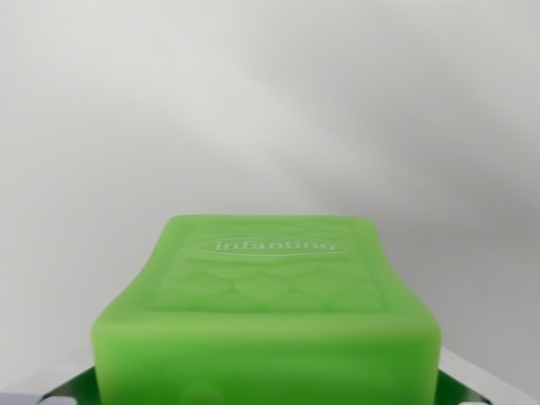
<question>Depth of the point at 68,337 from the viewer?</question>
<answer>Roughly 25.5 centimeters.</answer>
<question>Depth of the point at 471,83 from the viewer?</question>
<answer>Roughly 21.6 centimeters.</answer>
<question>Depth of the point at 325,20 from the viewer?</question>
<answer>Roughly 20.8 centimeters.</answer>
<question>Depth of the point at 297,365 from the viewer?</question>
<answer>Roughly 7.2 centimeters.</answer>
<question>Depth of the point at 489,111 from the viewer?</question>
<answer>Roughly 21.9 centimeters.</answer>
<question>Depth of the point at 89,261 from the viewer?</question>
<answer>Roughly 24.2 centimeters.</answer>
